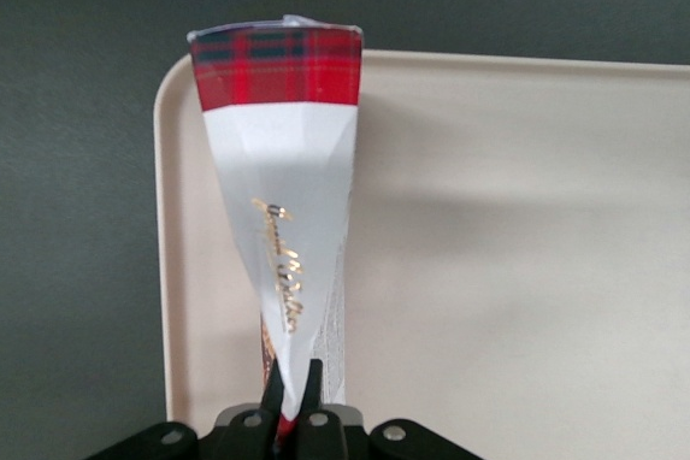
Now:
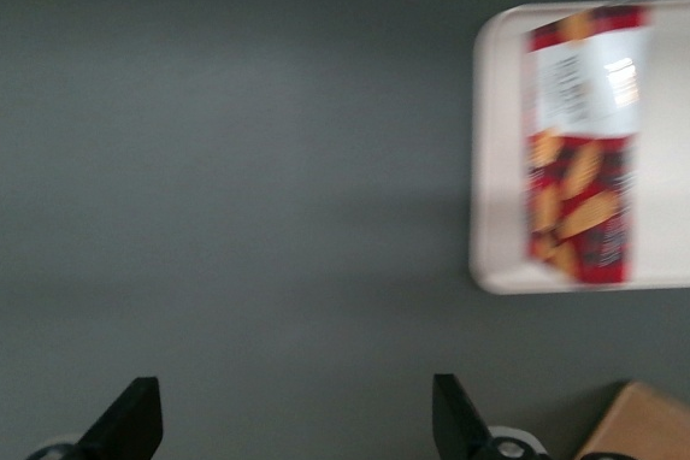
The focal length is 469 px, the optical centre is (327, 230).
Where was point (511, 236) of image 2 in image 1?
hidden
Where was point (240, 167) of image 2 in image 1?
out of view
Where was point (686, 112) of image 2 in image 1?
[520, 241]
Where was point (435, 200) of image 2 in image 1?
[86, 389]
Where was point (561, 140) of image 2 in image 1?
hidden
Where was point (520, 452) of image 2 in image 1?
on the gripper
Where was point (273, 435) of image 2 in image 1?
out of view
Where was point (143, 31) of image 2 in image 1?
out of view
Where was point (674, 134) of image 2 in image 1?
[503, 275]
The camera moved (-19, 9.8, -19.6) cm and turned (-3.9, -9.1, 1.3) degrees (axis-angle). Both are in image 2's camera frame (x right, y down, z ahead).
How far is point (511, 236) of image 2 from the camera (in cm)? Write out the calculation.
Match in image 1: hidden, so can't triangulate
Depth ≈ 46.4 cm
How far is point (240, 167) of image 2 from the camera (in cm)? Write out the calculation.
Match in image 1: out of view, so can't triangulate
Depth ≈ 45.8 cm
